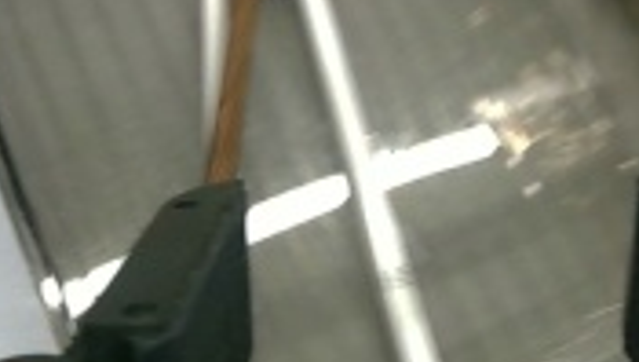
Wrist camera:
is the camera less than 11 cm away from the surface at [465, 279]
no
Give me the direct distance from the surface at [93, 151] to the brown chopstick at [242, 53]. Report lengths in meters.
about 0.046 m
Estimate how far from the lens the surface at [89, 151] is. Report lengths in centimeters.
about 19.8 cm
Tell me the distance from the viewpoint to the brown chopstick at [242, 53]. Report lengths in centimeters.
about 21.1 cm
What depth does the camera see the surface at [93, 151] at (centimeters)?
about 19.8 cm
